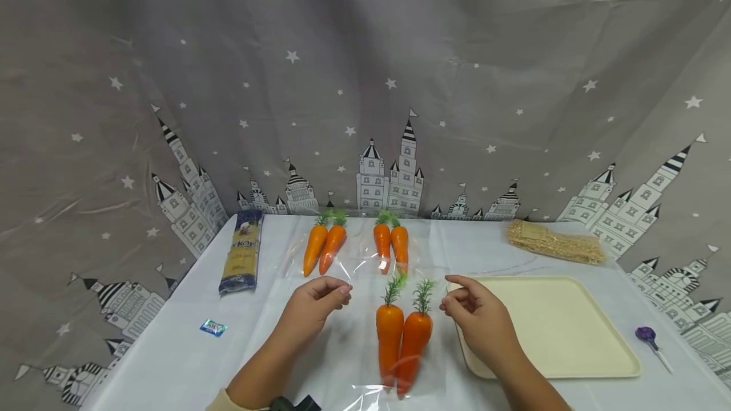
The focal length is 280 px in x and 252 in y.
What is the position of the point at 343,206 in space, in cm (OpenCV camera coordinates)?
(-10.2, 0.4, 82.1)

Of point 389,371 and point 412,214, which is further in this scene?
point 412,214

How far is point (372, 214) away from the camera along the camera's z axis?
854mm

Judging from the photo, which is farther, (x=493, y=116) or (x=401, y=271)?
(x=401, y=271)

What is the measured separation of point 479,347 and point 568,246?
0.447 meters

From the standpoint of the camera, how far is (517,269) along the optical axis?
2.134 feet

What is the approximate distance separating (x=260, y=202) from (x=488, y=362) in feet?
2.237

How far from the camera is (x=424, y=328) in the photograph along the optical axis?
43.2 centimetres

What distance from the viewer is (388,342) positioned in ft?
1.430

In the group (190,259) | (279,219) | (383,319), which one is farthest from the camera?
(279,219)

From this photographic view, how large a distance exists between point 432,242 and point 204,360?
53.2 centimetres

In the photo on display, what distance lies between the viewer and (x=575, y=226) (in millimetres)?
763

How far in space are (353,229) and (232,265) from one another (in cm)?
29.6

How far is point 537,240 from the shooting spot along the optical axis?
68.4 cm

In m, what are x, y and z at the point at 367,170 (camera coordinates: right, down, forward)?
(-0.027, -0.107, 0.757)

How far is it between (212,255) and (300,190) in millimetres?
276

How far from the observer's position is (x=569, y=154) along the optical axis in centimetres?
62.3

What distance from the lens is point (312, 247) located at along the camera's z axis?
0.662 meters

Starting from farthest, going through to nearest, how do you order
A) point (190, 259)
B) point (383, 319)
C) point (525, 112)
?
point (190, 259)
point (525, 112)
point (383, 319)

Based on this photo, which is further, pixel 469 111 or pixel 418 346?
pixel 469 111

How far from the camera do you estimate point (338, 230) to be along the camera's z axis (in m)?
0.708

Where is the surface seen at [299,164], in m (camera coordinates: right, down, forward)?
(-0.200, -0.117, 0.712)

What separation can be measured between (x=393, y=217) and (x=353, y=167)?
0.608 feet
